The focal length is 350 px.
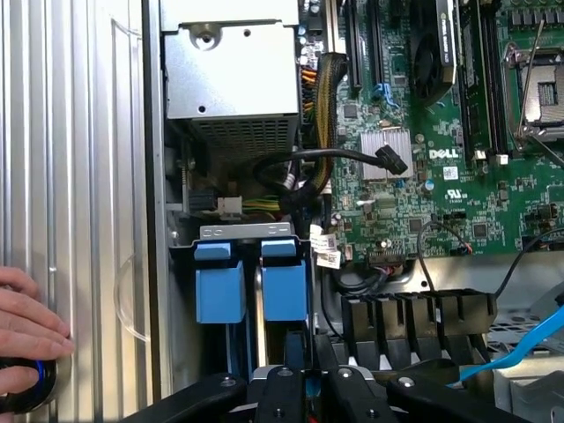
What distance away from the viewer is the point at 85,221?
0.331m

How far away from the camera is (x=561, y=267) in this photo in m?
0.324

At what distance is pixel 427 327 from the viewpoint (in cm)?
23.0

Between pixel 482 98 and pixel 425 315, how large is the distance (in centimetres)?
19.3

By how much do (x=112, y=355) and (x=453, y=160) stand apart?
1.194 ft

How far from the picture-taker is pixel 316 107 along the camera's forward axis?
23.2 cm

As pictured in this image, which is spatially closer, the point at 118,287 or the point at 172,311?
the point at 172,311

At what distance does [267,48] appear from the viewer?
166 millimetres

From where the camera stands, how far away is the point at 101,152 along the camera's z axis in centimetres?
33.6

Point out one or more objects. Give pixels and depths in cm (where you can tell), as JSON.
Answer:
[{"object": "ribbed grey metal panel", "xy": [88, 177], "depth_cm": 33.4}, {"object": "disk", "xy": [285, 286], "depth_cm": 16.8}, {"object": "light blue flat cable", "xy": [520, 345]}]

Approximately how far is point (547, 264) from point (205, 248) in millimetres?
330

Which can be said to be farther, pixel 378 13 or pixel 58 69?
pixel 58 69

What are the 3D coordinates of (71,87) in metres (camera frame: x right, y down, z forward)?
(-0.207, -0.127, 0.340)

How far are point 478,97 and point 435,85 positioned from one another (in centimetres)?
6.6

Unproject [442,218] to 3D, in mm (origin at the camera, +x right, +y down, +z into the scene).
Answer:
(145, 3, 310)

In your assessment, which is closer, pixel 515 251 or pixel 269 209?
pixel 269 209

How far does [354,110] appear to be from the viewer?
12.39 inches

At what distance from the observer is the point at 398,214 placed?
310 mm
